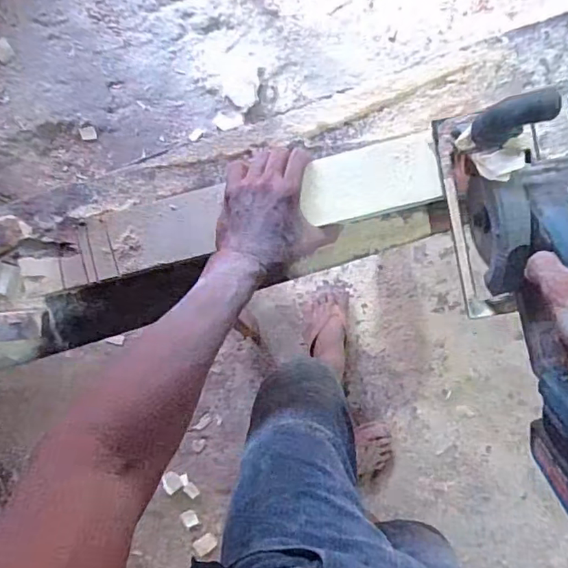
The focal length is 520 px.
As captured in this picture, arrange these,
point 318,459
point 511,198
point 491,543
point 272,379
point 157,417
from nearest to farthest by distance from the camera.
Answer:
point 157,417
point 511,198
point 318,459
point 272,379
point 491,543

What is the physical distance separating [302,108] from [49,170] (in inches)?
39.01

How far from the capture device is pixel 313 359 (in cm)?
132.9

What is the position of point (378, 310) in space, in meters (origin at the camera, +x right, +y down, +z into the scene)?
(0.247, 0.068, 1.348)

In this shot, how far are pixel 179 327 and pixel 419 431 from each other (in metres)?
1.040

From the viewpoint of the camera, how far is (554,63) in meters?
0.649

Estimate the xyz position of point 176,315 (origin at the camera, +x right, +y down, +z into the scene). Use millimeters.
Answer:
(-99, 29, 474)

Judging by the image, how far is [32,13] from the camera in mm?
1396

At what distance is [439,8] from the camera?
1.323 metres

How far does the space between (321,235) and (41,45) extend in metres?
1.209

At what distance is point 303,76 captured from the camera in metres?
1.341

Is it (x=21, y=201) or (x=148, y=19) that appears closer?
(x=21, y=201)

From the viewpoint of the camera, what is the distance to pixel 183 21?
4.464 feet

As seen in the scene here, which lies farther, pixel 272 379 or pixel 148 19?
pixel 148 19

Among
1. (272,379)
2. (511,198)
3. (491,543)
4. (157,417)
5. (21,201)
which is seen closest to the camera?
(157,417)

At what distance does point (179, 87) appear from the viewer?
1359 mm

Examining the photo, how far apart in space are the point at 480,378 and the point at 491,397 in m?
0.055

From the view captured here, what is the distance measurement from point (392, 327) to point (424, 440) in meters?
0.301

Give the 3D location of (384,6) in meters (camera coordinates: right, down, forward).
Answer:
(0.259, -0.713, 1.334)

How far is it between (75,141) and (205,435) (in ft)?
2.837

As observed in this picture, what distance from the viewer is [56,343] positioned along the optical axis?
0.704m

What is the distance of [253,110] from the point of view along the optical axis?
1.344 metres
